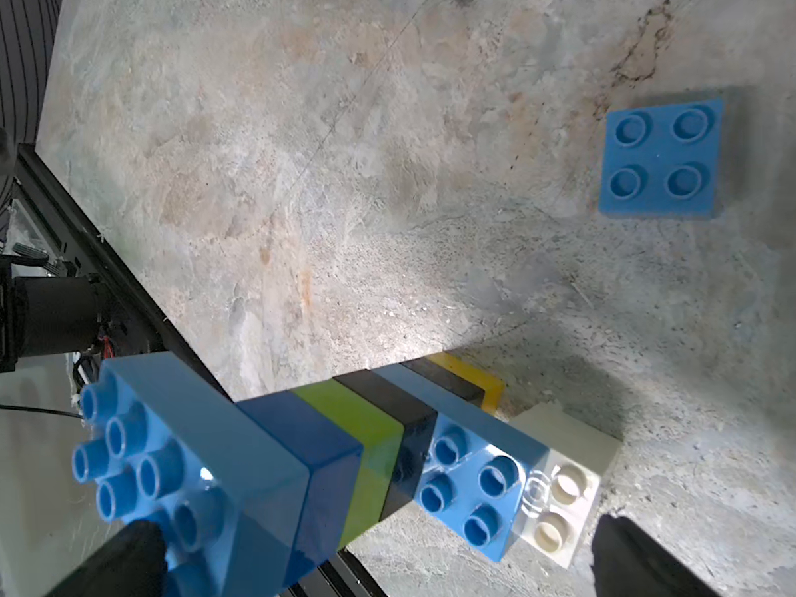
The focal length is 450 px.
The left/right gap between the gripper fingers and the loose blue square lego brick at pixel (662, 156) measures 9.0 cm to the right.
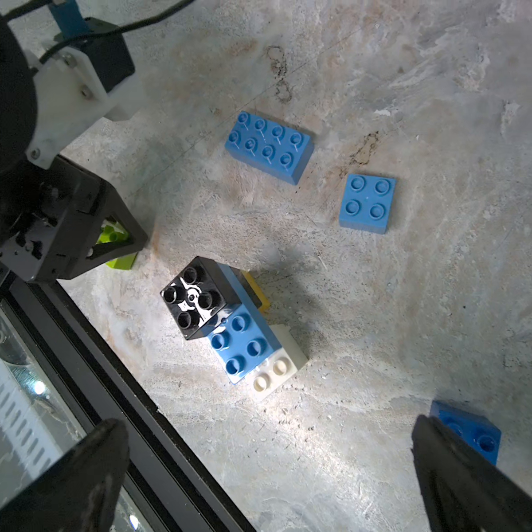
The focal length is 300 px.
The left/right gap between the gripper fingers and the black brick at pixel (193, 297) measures 4.2 cm to the left.
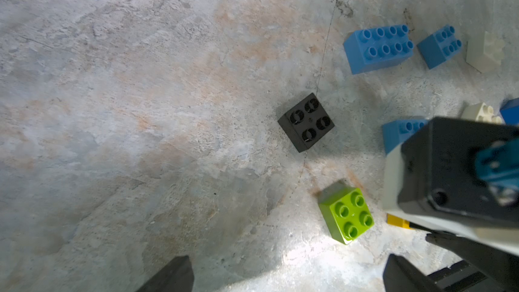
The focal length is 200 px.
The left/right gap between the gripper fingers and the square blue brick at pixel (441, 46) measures 16.8 cm to the right.
